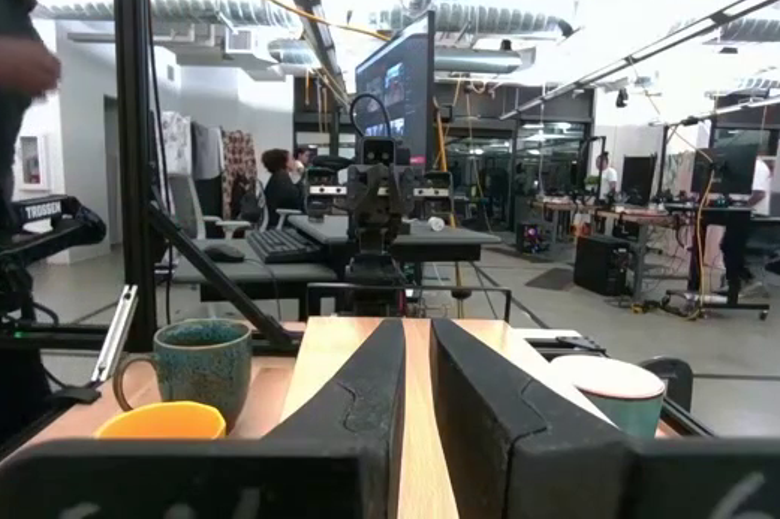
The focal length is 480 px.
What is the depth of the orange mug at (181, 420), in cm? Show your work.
True size ≈ 9.1 cm
Edges: (108, 420), (225, 420)
Size in pixels = 225 − 108 = 117 px
Depth = focal length × true size ÷ size in pixels = 480 × 9.1 ÷ 117 = 37.3 cm
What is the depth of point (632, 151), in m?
5.130
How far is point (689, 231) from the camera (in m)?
4.022
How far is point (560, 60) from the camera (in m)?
4.979
